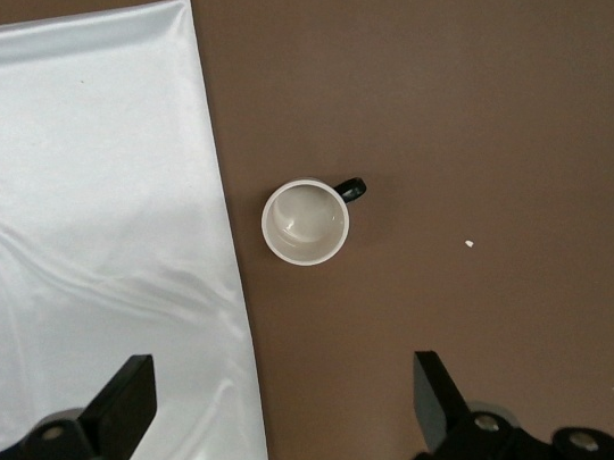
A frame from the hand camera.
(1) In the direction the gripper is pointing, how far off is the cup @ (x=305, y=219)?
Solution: About 40.2 cm
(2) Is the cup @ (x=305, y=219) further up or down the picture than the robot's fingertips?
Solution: Up
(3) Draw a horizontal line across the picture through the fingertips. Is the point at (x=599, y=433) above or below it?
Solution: Below
